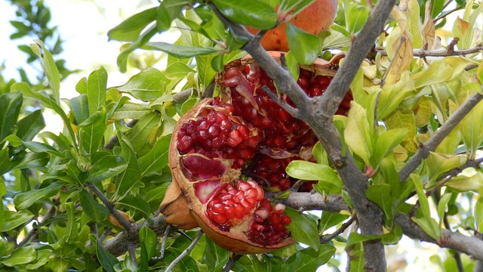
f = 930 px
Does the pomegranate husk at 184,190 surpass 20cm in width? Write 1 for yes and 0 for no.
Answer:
0
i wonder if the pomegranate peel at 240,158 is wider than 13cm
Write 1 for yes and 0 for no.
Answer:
0
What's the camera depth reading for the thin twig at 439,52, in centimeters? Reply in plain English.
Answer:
Measured from the camera, the thin twig at 439,52 is 56.3cm away.
